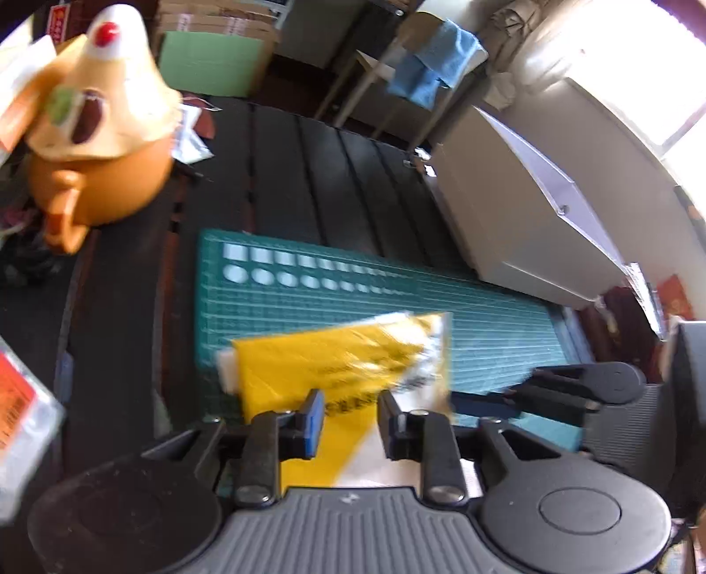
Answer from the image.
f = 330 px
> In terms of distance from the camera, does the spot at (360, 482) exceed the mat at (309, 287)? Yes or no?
No
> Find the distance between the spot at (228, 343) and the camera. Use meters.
0.182 m
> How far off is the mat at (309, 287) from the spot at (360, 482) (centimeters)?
13.5 cm
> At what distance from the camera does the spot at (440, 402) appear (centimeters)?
22.3 cm
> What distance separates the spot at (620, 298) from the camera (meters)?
0.586 m
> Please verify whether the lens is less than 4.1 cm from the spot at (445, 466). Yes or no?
No
